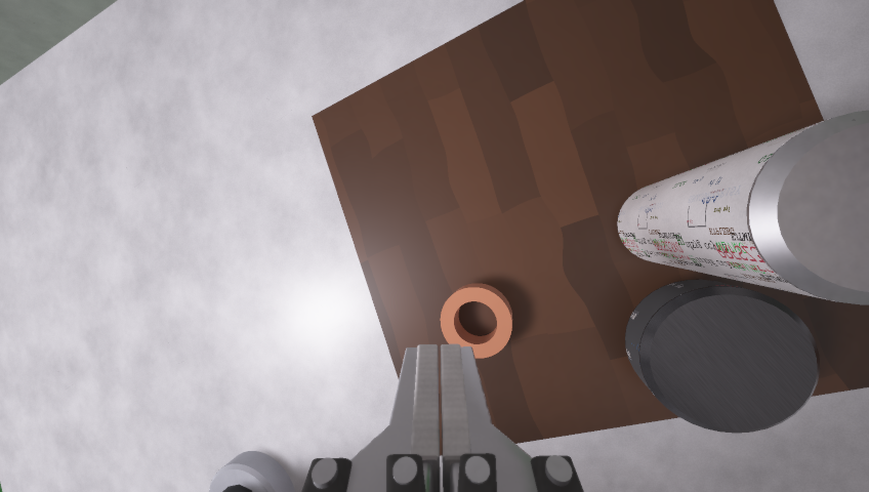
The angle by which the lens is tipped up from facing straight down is 16 degrees.
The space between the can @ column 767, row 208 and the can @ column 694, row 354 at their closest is 0.5 inches.
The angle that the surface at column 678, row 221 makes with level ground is 90 degrees.
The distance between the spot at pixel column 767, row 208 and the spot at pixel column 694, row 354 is 5.0 inches.
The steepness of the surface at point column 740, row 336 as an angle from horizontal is 0 degrees.
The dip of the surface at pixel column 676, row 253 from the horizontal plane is 90 degrees.
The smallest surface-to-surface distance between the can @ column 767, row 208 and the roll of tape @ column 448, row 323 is 3.5 inches.
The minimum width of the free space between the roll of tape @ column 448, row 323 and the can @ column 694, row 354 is 3.0 inches.
